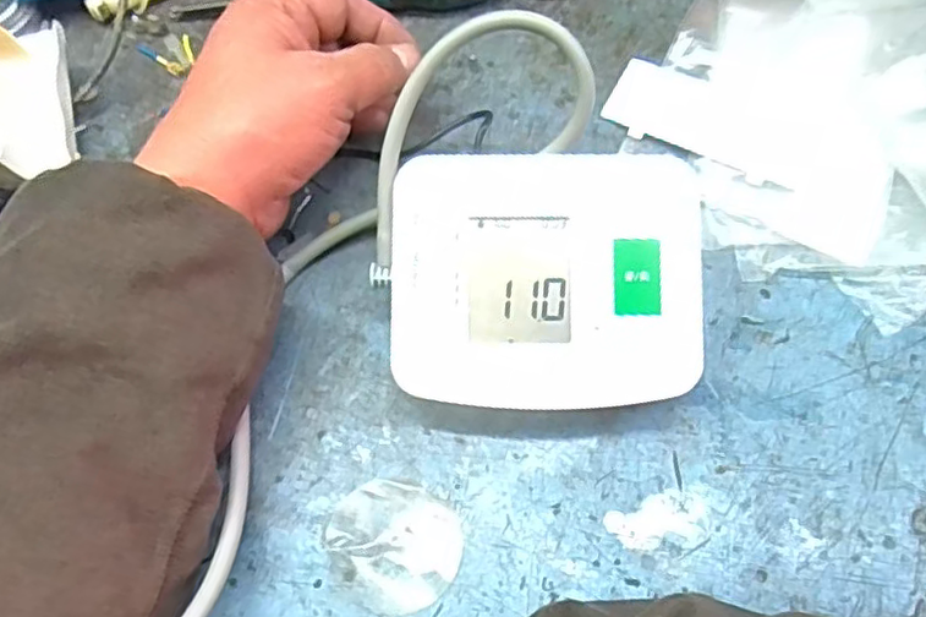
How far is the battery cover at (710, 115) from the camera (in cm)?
40.0
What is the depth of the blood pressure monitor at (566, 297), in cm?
33.8
